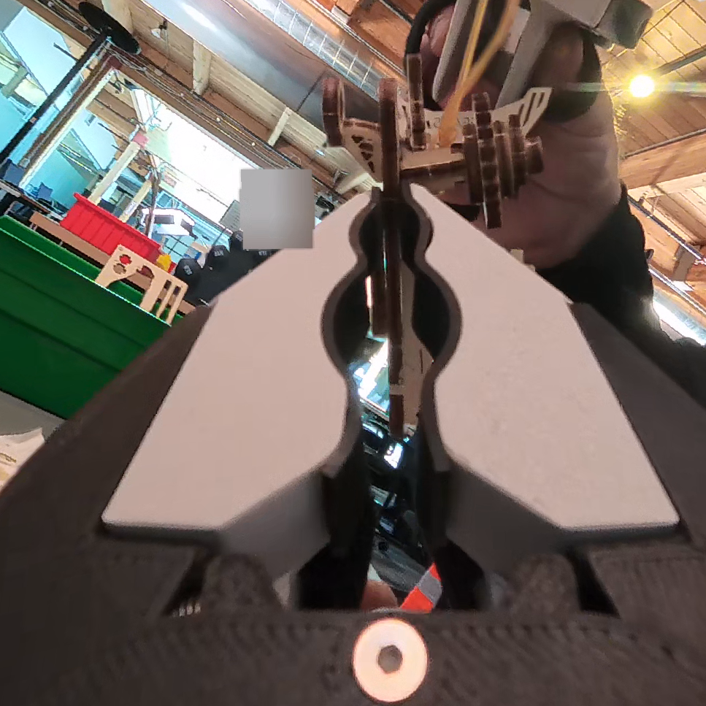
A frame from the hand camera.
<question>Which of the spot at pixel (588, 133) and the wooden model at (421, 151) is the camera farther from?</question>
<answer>The spot at pixel (588, 133)</answer>
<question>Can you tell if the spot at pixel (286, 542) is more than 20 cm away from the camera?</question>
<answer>Nope</answer>
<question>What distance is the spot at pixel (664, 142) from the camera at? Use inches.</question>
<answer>152.4 in</answer>
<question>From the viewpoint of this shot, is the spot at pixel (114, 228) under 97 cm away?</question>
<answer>Nope</answer>
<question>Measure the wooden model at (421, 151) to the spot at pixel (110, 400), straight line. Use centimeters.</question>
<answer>9.5 cm</answer>
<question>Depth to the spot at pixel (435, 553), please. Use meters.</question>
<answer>0.216 m</answer>
